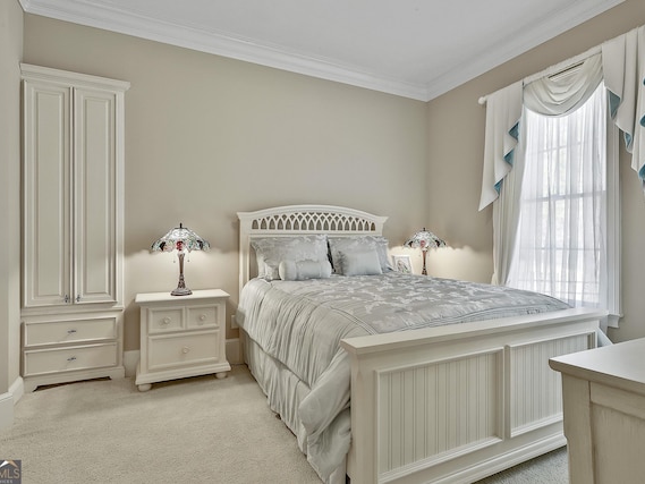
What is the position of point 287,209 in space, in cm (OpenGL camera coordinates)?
(-36, 34, -365)

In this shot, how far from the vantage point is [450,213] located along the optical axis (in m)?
4.32

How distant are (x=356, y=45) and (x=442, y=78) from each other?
1304 millimetres

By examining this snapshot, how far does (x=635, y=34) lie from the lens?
253 centimetres

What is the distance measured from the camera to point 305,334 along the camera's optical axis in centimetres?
193

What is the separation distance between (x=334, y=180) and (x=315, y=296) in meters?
2.08

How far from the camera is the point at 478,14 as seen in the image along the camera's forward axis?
3.10m

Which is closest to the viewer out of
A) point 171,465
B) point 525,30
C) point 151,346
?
point 171,465

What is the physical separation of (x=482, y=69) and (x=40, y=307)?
4647 millimetres

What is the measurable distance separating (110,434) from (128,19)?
3215 millimetres

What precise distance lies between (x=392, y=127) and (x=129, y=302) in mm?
3455

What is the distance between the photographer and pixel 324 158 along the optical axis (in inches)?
156

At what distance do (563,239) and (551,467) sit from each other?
1.90m

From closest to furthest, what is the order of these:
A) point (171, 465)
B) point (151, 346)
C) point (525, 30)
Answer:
point (171, 465), point (151, 346), point (525, 30)

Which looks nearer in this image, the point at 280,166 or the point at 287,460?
the point at 287,460

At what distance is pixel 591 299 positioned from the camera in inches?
113

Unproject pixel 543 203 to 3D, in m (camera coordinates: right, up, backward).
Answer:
(1.97, 0.34, -3.26)

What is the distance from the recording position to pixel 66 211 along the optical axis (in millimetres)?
2736

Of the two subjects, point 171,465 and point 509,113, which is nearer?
point 171,465

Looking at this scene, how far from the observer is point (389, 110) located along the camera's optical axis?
14.4 feet

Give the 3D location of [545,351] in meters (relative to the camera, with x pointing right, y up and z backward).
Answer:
(1.19, -0.59, -1.95)

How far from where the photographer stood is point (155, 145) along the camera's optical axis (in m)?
3.15

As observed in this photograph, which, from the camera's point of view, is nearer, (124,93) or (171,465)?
(171,465)
